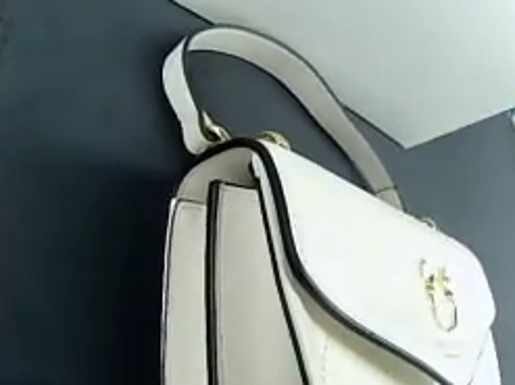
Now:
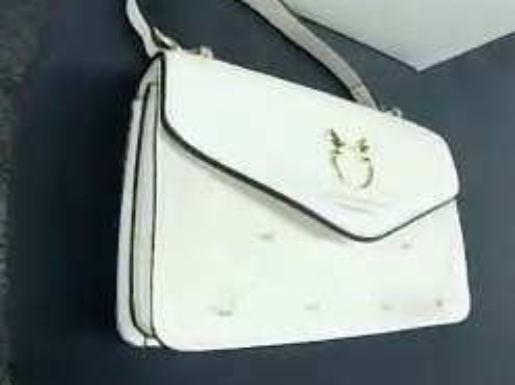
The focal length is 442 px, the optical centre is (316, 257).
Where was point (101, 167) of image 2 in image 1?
[65, 243]
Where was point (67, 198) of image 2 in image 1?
[16, 286]
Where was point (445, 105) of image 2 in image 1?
[428, 188]
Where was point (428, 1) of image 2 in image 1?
[444, 70]
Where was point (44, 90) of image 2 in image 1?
out of view
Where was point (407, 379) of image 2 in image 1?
out of view
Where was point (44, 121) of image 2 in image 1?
out of view
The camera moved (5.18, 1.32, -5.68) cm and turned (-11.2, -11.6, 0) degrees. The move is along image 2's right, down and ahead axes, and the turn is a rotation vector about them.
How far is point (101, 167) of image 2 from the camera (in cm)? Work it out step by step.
Match in image 1: (65, 243)
Lens distortion: too large to triangulate
Depth ≈ 20.5 cm
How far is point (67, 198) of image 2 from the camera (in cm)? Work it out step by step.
Match in image 1: (16, 286)
Lens distortion: too large to triangulate
Depth ≈ 19.4 cm
